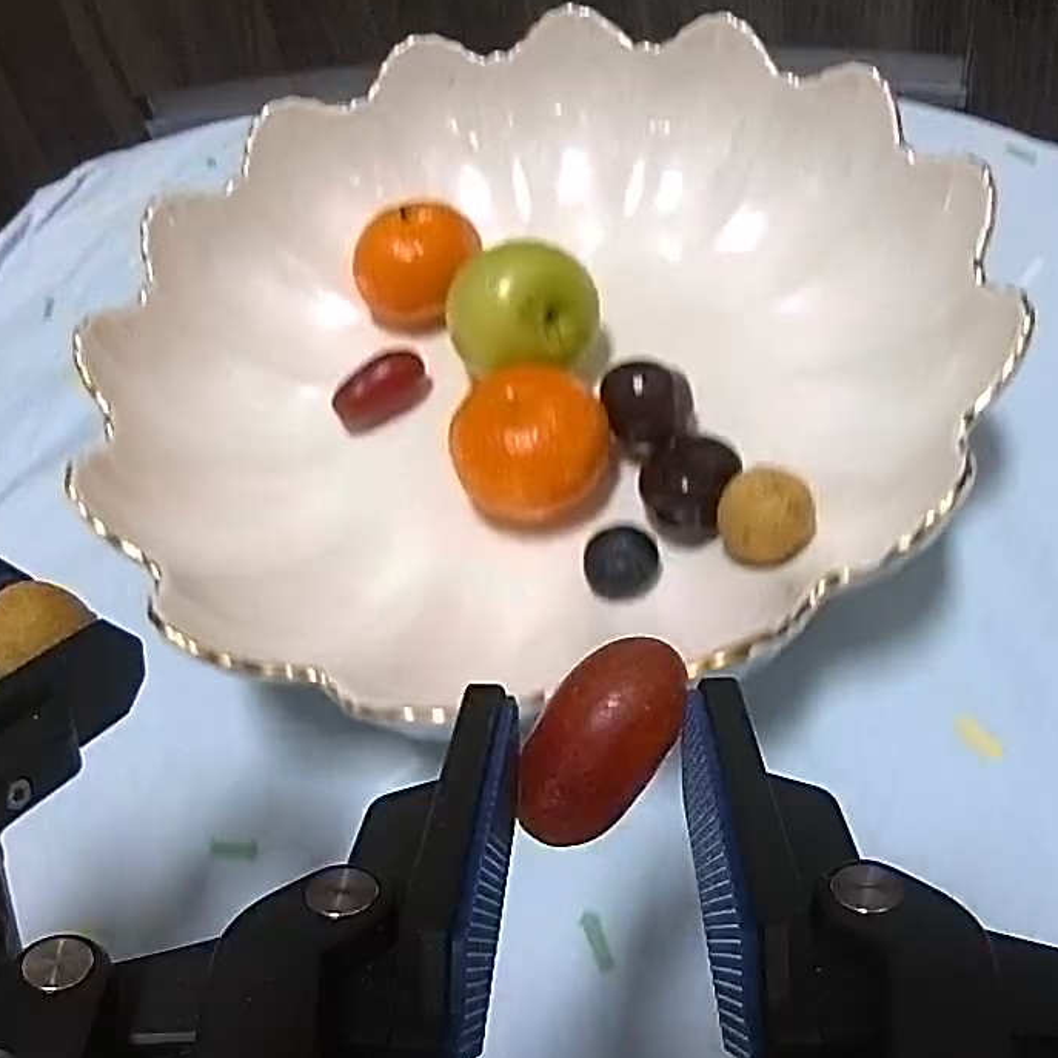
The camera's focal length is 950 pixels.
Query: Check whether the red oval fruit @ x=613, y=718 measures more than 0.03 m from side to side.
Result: No.
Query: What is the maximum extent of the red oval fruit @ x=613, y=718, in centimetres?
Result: It's about 3 cm long.
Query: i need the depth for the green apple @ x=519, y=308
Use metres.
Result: Depth: 0.29 m.
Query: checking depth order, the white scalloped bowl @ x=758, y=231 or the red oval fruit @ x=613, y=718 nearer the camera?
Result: That would be the red oval fruit.
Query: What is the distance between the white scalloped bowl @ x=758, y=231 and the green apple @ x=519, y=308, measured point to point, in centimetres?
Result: 10 cm or so.
